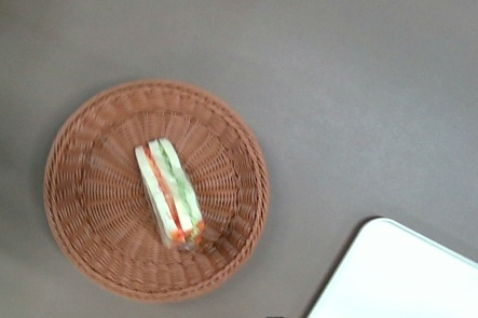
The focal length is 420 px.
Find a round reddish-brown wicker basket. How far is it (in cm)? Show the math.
Pixel: (89, 203)
Endpoints: (43, 191), (269, 191)
Apparent size = 269 - 43 = 226 px
Real size ≈ 29.4 cm
Distance from the camera = focal length * real size / apparent size = 420 * 29.4 / 226 = 54.6 cm
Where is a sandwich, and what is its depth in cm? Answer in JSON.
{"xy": [167, 191], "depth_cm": 50.8}
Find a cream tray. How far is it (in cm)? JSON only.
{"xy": [408, 300], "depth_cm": 61.7}
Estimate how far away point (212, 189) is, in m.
0.584
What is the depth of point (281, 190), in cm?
59.5
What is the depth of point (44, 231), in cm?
61.2
